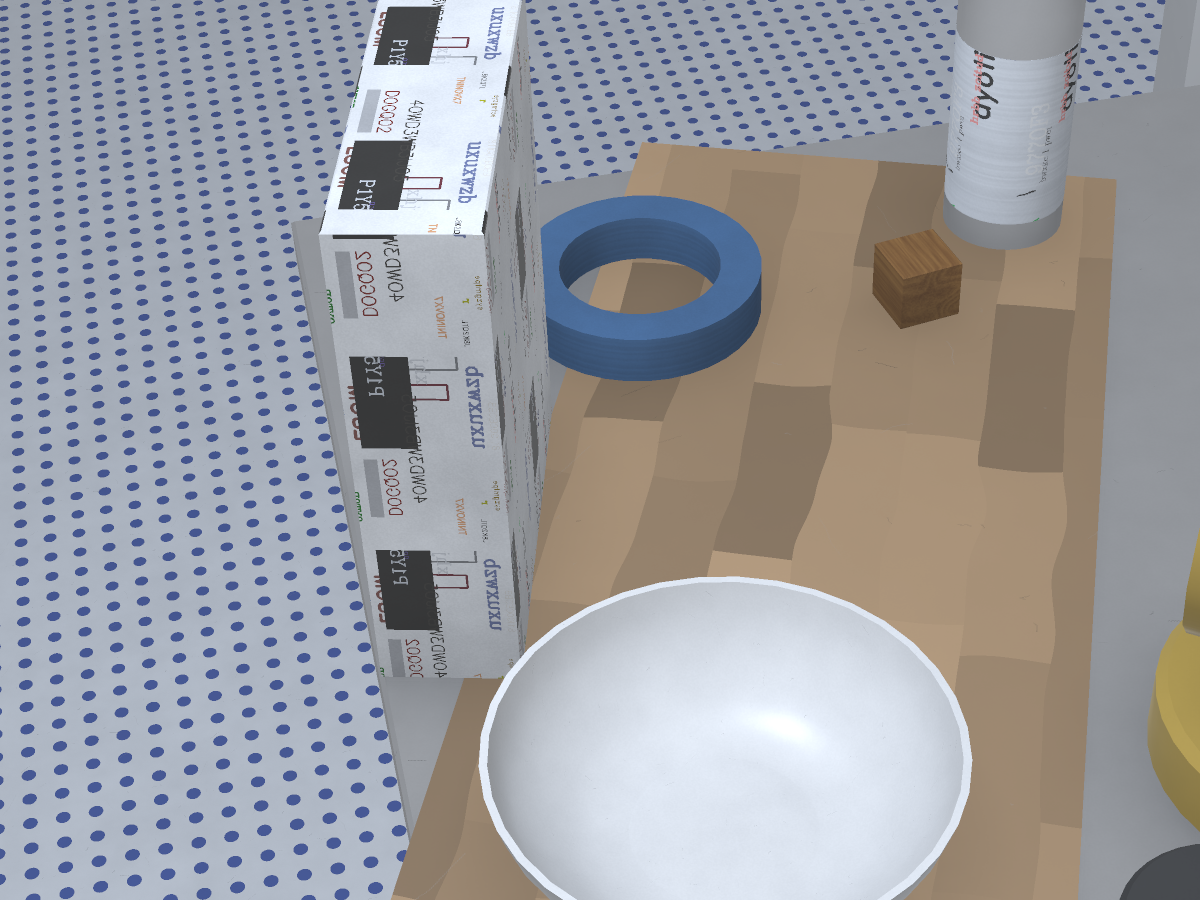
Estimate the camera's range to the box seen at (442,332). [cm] 80.5
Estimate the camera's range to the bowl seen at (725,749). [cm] 88.0
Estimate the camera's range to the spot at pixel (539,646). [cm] 86.3
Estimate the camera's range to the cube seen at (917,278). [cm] 106.2
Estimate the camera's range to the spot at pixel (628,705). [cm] 88.4
